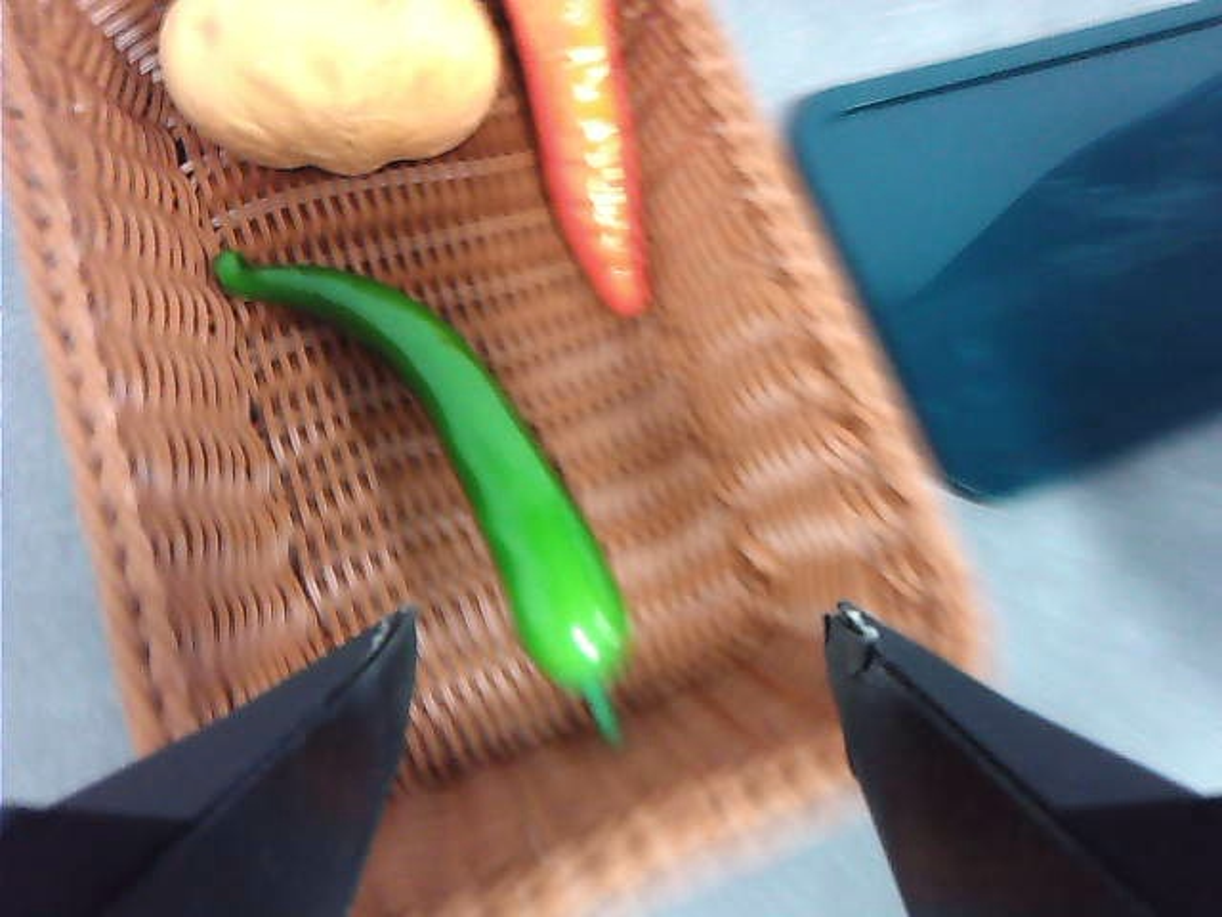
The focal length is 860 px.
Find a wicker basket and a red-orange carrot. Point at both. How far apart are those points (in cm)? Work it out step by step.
Wicker basket: at (170, 516), depth ~ 20.1 cm
Red-orange carrot: at (583, 144), depth ~ 26.0 cm
Gap in the image plane ~ 14.2 cm
Depth gap = 26.0 - 20.1 = 5.9 cm
Straight-line distance = sqrt(gap in the image plane**2 + depth gap**2) = sqrt(14.2**2 + 5.9**2) = 15.4 cm
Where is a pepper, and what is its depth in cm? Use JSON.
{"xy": [501, 459], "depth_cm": 23.1}
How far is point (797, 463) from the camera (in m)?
0.251
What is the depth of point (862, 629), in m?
0.119
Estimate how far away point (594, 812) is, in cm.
20.3
